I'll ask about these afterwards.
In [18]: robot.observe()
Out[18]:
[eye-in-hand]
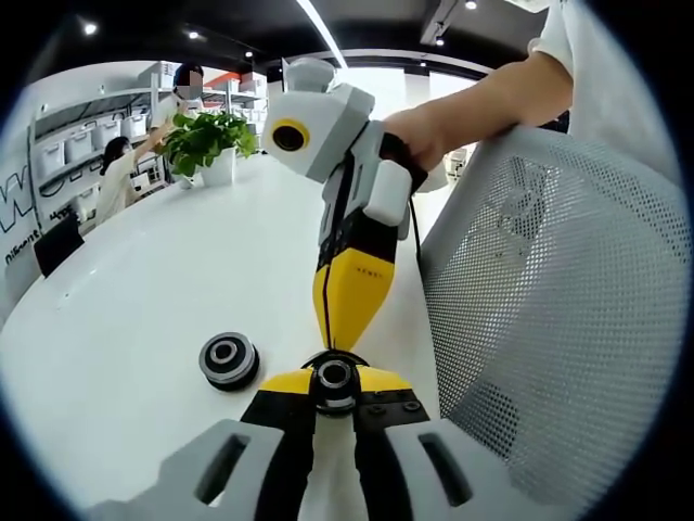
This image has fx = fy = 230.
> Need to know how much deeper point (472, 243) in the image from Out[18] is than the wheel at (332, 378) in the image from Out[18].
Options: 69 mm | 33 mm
69 mm
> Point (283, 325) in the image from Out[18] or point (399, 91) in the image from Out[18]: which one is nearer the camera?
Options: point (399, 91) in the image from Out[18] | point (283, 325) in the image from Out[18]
point (283, 325) in the image from Out[18]
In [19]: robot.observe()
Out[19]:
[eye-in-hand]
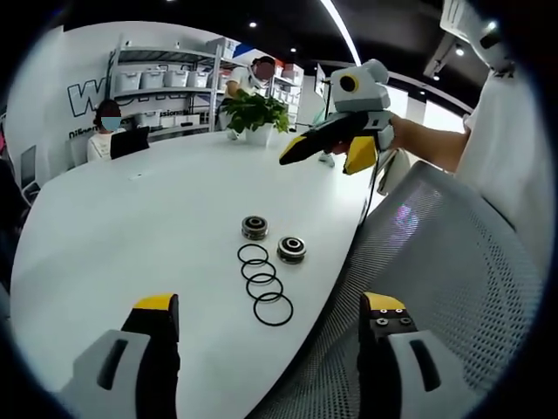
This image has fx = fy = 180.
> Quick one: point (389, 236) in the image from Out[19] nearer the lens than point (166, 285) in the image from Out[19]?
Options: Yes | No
No
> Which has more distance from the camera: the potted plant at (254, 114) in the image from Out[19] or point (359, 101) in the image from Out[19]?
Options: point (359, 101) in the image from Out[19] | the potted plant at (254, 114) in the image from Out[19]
the potted plant at (254, 114) in the image from Out[19]
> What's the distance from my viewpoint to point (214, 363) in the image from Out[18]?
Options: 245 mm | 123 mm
123 mm
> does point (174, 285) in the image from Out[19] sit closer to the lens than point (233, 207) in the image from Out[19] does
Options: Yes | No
Yes
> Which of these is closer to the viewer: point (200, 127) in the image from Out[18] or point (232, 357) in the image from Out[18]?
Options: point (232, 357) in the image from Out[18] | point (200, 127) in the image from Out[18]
point (232, 357) in the image from Out[18]
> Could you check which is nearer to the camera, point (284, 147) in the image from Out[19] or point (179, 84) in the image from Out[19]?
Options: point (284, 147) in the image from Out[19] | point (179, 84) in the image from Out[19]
point (284, 147) in the image from Out[19]
